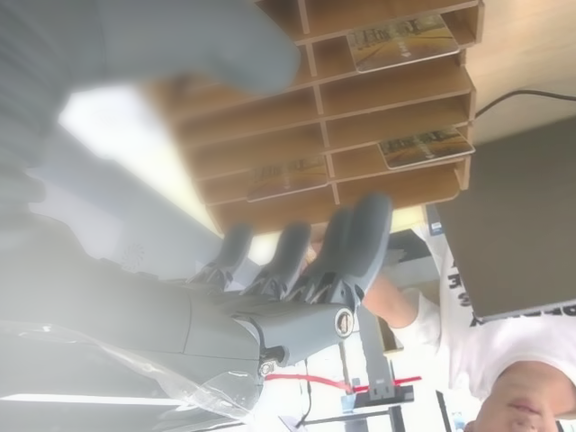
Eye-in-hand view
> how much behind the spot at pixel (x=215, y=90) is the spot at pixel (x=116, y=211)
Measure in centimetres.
Roughly 172.7 cm.
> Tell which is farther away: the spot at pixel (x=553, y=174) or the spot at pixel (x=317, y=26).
The spot at pixel (x=553, y=174) is more distant.
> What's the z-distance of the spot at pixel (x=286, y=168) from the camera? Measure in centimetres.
Close to 27.4 cm.
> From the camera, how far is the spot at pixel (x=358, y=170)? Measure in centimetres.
28.7 cm, roughly.
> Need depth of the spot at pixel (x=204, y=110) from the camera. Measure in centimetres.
Estimated at 25.5 cm.
